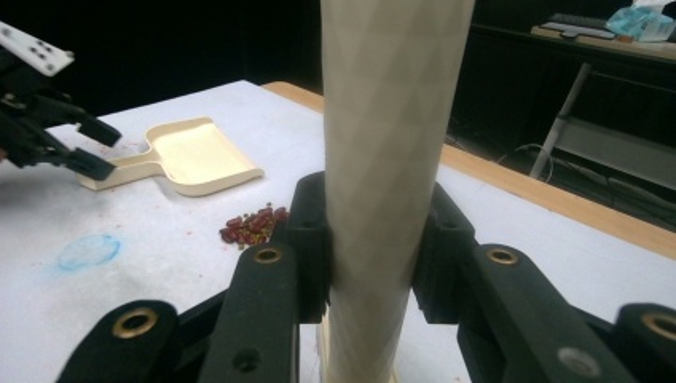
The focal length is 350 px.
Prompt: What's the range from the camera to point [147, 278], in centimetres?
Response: 29.3 centimetres

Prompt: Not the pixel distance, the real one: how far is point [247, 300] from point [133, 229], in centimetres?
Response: 33.7 centimetres

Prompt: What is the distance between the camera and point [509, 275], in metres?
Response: 0.066 metres

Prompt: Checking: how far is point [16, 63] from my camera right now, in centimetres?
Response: 30.2 centimetres

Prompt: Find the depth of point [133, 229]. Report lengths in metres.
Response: 0.340 metres

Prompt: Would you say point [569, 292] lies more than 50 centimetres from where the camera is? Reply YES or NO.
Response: NO

